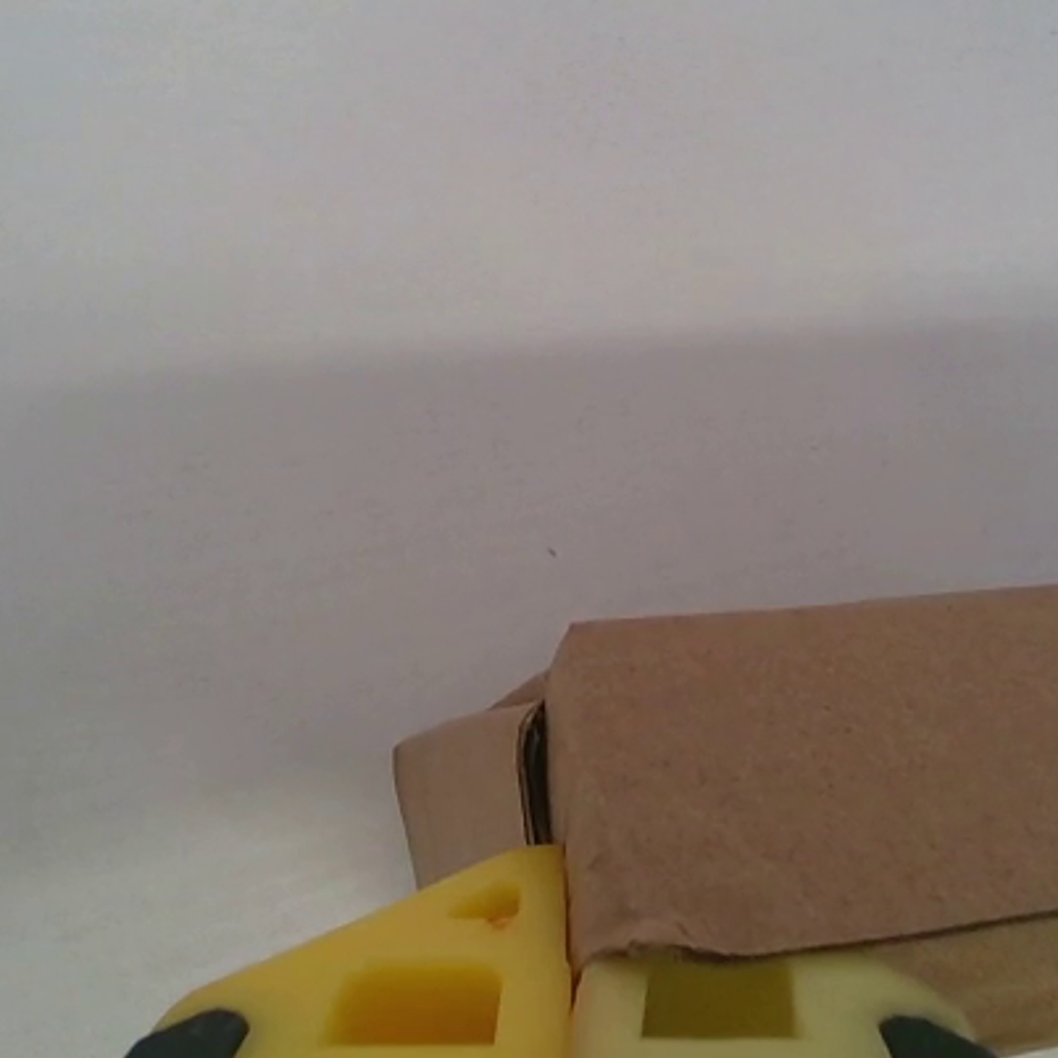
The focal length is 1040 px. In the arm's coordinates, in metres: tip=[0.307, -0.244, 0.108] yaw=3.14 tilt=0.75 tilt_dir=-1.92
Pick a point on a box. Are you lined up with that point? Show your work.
Box: pixel (961, 772)
Where the gripper would land, going straight down: (428, 842)
Offset right in the picture ≈ 0.032 m
Offset up in the picture ≈ 0.012 m
Picture right, in the arm's axes = (cos(yaw), sin(yaw)) = (cos(3.14), sin(3.14)) = (-1.000, 0.002)
Picture up, in the arm's axes = (-sin(yaw), cos(yaw)) = (-0.002, -1.000)
Move = offset right × picture right + offset up × picture up = 0.032 × (-1.000, 0.002) + 0.012 × (-0.002, -1.000) = (-0.032, -0.012) m
New position = tip + move = (0.307, -0.244) + (-0.032, -0.012) = (0.275, -0.256) m
Length of the move = √((-0.032)² + (-0.012)²) = 0.034 m
Lined up (within 0.02 m)? 0.034 ≥ 0.02, so no
